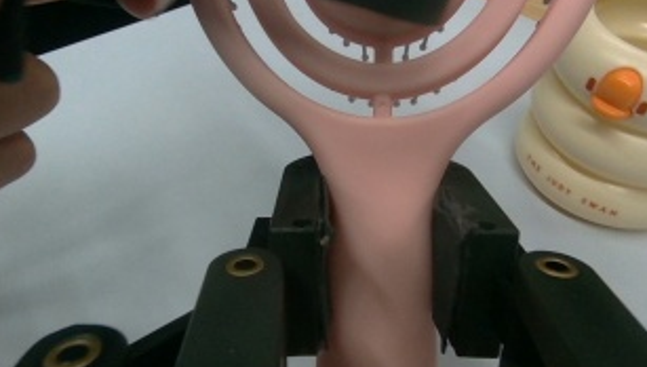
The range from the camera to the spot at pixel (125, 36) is 39.4 cm.
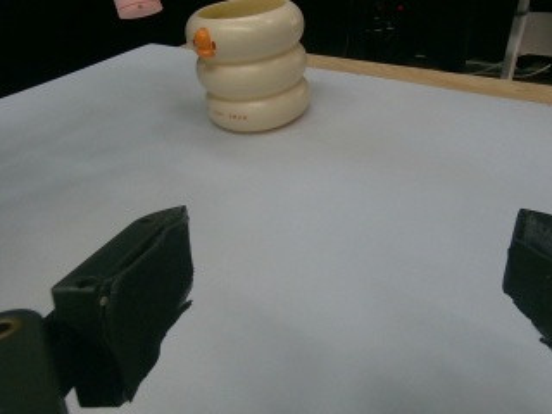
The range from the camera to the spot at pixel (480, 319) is 17.3 cm.
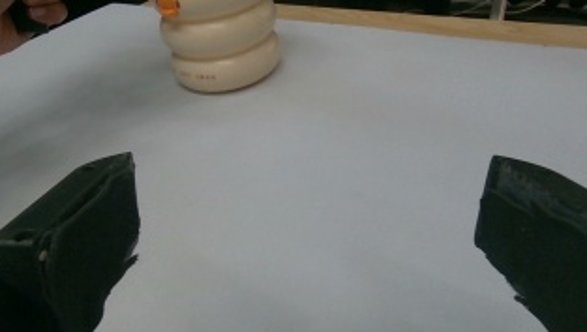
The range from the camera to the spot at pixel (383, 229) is 21.7 cm.
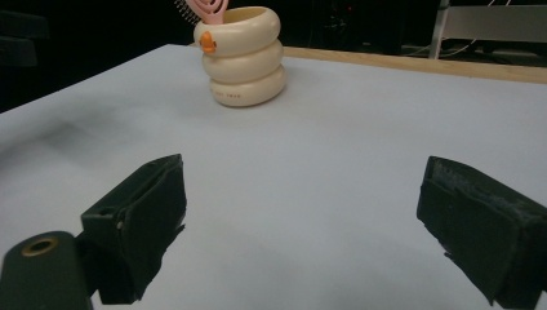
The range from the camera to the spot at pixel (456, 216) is 7.5 cm.
